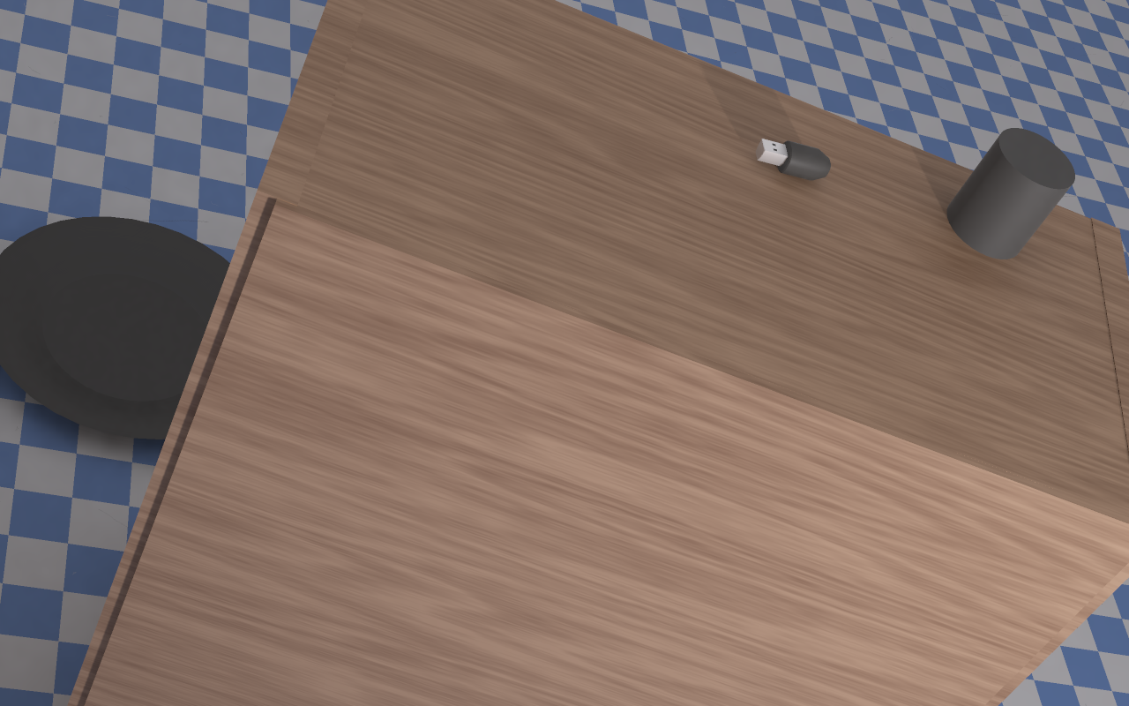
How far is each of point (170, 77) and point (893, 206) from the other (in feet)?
3.140

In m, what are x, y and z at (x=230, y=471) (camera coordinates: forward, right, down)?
(0.795, -0.145, 0.051)

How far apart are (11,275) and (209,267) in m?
0.159

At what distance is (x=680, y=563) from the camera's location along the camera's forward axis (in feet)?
2.638

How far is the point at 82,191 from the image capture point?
4.936ft

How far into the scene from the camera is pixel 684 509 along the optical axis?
2.559 ft

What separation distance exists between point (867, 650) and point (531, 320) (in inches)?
9.47

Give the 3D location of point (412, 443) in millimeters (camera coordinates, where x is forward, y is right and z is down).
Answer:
(770, -64, 38)

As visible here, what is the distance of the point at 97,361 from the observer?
4.549 ft

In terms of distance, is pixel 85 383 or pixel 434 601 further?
pixel 85 383

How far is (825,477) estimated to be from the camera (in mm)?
757

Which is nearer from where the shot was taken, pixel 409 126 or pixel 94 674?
pixel 409 126

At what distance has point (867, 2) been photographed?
7.258 feet

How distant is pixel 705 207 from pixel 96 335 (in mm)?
744

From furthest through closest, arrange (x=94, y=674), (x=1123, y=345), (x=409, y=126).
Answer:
(x=94, y=674) → (x=1123, y=345) → (x=409, y=126)

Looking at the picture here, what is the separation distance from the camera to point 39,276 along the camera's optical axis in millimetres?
1412

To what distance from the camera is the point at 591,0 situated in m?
1.983
